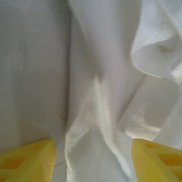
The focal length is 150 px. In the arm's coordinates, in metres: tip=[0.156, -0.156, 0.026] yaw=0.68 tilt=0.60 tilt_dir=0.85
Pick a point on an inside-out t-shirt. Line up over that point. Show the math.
Inside-out t-shirt: pixel (102, 57)
Going straight down, the gripper lands at: (84, 137)
Error right in the image: about 0.012 m
Error up in the image: about 0.053 m
Image right, in the arm's axes = (cos(yaw), sin(yaw)) = (cos(0.68), sin(0.68)) = (0.778, 0.629)
Image up, in the arm's axes = (-sin(yaw), cos(yaw)) = (-0.629, 0.778)
Move = error right * image right + error up * image up = 0.012 * (0.778, 0.629) + 0.053 * (-0.629, 0.778) = (-0.024, 0.049) m
Goal = tip + move = (0.156, -0.156) + (-0.024, 0.049) = (0.132, -0.107) m
Distance to move = sqrt((-0.024)^2 + 0.049^2) = 0.055 m
Lined up before moving (within 0.02 m)? 0.055 >= 0.02, so no
